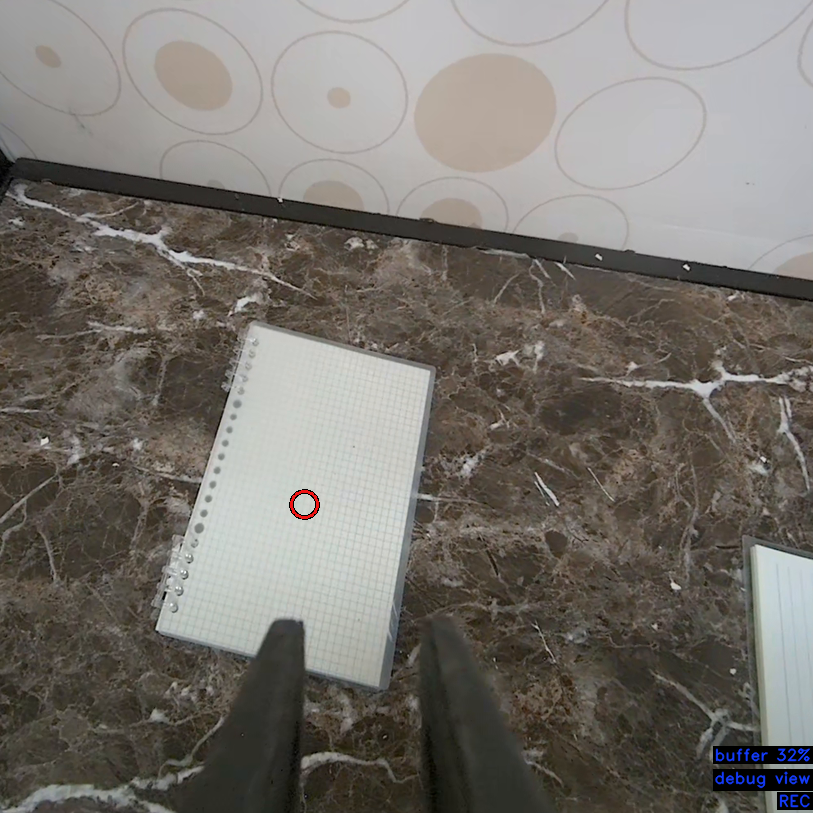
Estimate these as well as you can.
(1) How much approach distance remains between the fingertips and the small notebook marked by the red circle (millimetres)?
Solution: 234 mm
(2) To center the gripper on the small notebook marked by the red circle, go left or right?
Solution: left
